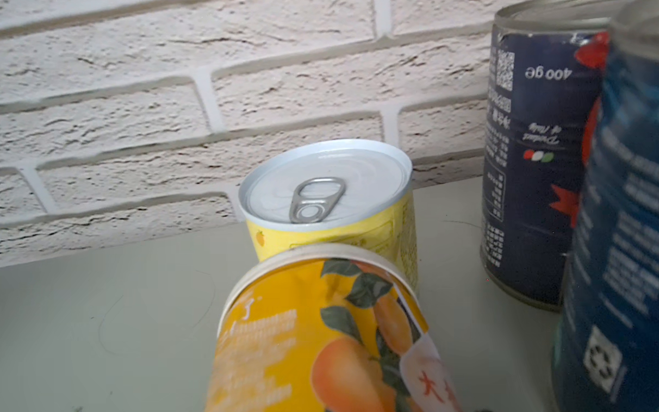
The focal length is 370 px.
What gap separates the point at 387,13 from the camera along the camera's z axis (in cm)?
26.6

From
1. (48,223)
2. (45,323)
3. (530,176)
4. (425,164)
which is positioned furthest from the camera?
(48,223)

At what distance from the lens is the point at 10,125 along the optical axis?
30.9 cm

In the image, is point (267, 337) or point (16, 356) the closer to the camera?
point (267, 337)

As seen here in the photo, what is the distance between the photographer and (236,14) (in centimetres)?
26.8

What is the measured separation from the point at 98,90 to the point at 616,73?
329 mm

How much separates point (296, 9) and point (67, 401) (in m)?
0.251

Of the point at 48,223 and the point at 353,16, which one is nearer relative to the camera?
the point at 353,16

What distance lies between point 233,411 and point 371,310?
3.5cm

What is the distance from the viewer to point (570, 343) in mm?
101

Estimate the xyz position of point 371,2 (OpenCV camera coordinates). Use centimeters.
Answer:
(3.0, -13.4, 26.3)

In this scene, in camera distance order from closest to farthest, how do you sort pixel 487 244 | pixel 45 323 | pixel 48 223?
pixel 487 244 < pixel 45 323 < pixel 48 223

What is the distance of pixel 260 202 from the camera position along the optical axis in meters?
0.151

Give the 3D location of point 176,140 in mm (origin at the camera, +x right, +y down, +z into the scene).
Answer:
(-126, -50, 314)

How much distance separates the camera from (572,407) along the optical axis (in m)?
0.102

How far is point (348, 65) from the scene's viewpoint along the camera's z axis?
28.4cm

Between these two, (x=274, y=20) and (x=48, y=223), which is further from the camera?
(x=48, y=223)

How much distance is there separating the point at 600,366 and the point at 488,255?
3.48 inches

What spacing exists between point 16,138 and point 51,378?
9.04 inches

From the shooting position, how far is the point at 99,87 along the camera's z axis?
294 mm

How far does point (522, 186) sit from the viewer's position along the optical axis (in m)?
0.141

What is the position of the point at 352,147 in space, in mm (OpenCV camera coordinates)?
(11, -26, 179)

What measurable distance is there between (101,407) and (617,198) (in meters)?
0.193
